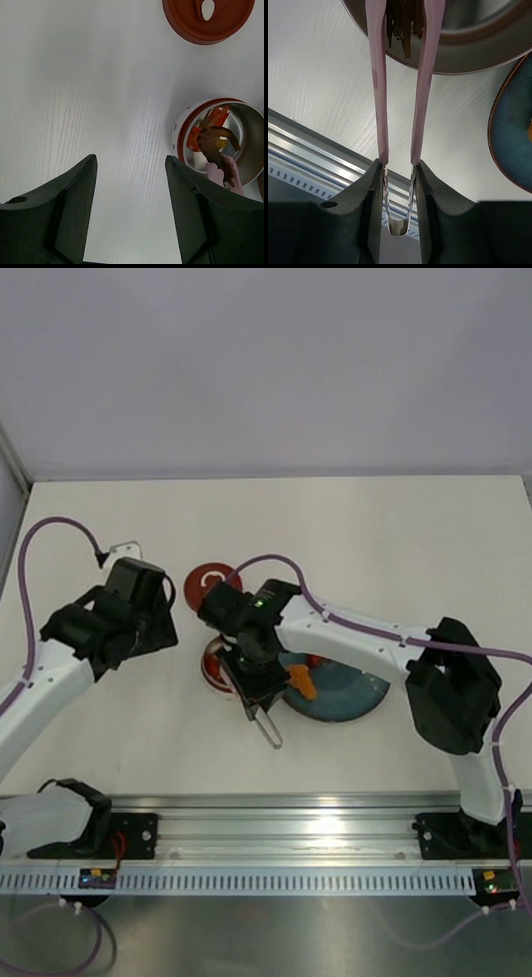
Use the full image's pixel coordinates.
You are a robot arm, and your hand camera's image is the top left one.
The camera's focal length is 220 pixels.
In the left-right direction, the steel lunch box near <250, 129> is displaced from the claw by 15.5 cm right.
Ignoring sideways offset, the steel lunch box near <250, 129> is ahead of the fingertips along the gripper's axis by 10.8 cm.
